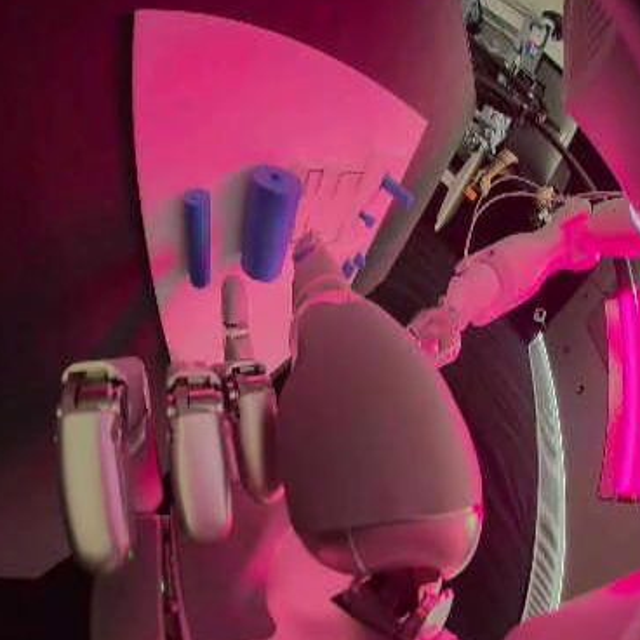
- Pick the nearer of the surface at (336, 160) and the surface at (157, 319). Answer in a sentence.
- The surface at (157, 319) is closer.
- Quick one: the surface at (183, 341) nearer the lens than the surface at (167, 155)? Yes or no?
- No.
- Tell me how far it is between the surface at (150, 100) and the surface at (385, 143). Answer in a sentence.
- My estimate is 24.8cm.
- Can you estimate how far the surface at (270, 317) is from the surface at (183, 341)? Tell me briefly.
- About 12.0cm, straight-line.
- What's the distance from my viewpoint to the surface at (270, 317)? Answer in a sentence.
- It's roughly 27.7cm from the lens.
